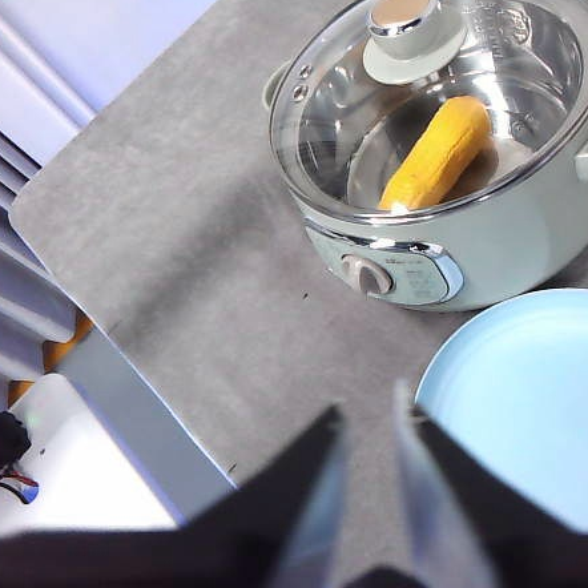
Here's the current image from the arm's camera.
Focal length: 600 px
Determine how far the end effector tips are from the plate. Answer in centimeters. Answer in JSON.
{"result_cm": 30.1}

